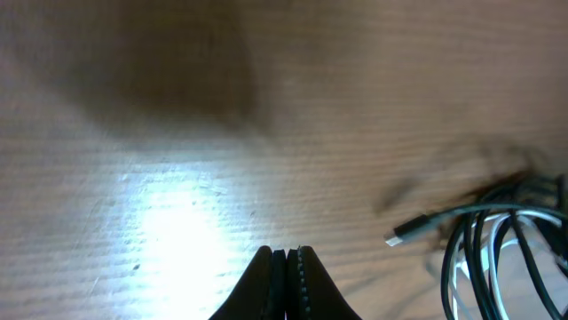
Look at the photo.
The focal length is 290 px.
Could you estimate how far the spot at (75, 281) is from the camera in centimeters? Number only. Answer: 13.2
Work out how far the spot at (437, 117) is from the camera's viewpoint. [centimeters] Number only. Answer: 16.9
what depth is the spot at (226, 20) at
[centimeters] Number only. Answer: 11.7
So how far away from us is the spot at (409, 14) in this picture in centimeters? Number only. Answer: 14.2
